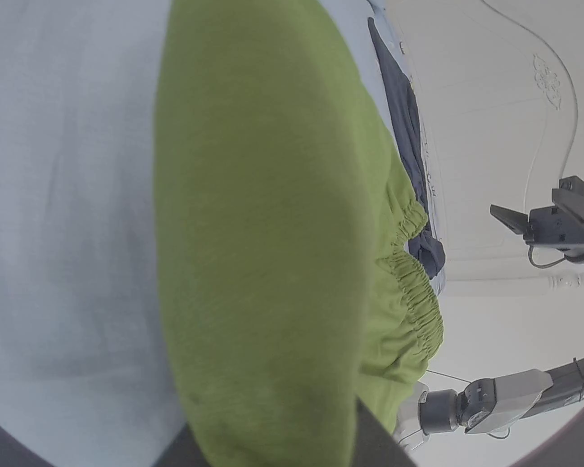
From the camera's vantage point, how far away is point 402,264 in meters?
0.190

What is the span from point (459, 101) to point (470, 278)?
2.162ft

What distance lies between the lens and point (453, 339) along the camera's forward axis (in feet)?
2.402

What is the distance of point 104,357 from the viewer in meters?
0.066

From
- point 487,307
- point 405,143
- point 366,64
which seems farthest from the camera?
point 487,307

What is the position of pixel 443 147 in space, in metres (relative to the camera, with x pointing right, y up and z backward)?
(0.579, 0.315, -0.756)

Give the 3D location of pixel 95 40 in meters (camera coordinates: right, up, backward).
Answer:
(-0.084, 0.081, -0.058)

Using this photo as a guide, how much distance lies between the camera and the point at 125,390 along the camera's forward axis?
0.070 m

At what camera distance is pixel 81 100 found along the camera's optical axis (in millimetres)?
60

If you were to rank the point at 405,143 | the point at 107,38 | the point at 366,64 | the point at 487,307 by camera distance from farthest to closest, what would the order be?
the point at 487,307 → the point at 405,143 → the point at 366,64 → the point at 107,38

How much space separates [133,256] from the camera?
0.259 feet

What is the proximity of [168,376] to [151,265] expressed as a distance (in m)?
0.051

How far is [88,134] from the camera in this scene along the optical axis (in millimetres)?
64

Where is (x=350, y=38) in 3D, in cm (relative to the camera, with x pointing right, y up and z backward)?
(9.9, 31.3, -29.6)

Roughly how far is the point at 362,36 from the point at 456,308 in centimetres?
89.4

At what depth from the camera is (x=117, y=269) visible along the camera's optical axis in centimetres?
7.4

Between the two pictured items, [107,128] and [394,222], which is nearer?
[107,128]

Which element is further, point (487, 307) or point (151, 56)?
point (487, 307)

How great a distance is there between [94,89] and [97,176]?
37mm

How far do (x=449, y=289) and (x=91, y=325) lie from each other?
97.3 cm

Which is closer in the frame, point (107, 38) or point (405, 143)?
point (107, 38)

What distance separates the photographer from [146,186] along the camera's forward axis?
0.084 meters

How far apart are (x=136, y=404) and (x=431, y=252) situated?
0.469 m
